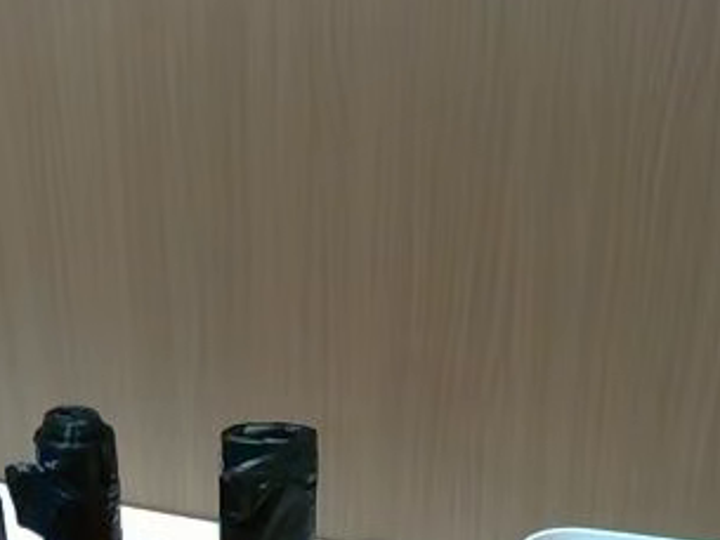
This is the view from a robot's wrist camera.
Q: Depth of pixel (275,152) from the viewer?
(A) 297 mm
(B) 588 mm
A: (B)
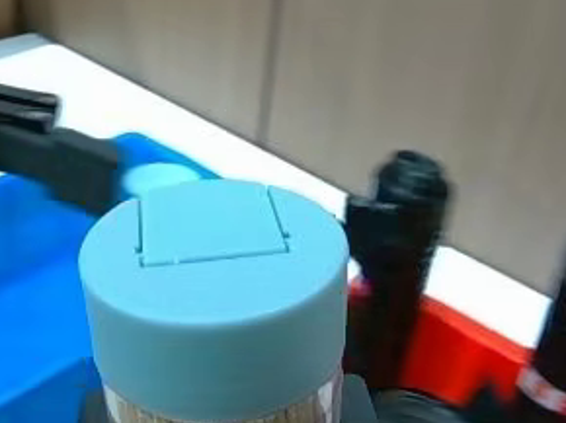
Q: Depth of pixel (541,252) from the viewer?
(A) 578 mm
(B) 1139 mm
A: (A)
